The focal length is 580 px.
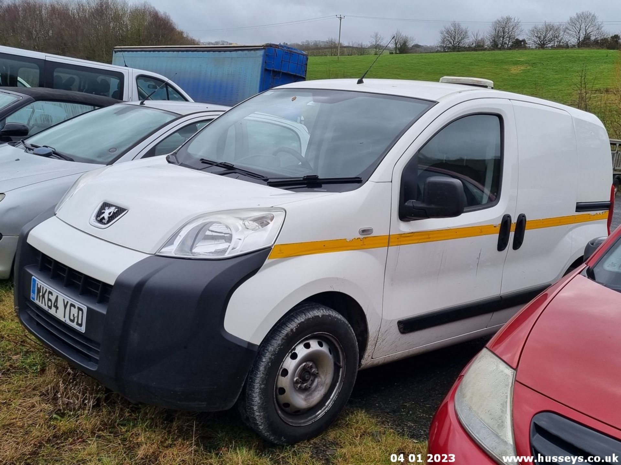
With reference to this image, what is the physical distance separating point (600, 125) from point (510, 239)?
1611 millimetres

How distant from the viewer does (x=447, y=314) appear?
3260 millimetres

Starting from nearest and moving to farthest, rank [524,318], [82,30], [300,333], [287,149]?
[524,318], [300,333], [287,149], [82,30]

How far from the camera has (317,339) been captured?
2693 millimetres

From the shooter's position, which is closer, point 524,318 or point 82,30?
point 524,318

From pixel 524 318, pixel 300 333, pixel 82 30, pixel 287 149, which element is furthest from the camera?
pixel 82 30

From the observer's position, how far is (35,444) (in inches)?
99.4

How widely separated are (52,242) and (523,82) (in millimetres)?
44664

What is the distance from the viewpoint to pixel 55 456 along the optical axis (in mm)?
2465

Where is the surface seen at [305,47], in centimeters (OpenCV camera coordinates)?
(-51, -1784, 5612)

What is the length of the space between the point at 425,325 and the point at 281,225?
3.73 ft

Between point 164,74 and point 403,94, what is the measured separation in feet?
43.6

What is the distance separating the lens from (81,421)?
106 inches

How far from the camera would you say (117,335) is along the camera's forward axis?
2.34 metres

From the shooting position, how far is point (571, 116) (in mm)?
4086

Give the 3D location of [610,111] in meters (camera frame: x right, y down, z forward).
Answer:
(11.58, -4.68, 22.50)

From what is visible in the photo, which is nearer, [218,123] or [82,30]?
[218,123]

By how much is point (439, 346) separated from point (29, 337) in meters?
2.44

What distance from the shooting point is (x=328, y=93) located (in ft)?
11.9

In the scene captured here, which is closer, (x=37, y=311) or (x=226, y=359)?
(x=226, y=359)

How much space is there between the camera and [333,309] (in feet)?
9.18

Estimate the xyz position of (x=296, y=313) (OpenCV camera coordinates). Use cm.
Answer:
(-6, 36, 256)

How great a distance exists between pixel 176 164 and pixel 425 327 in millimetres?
1692
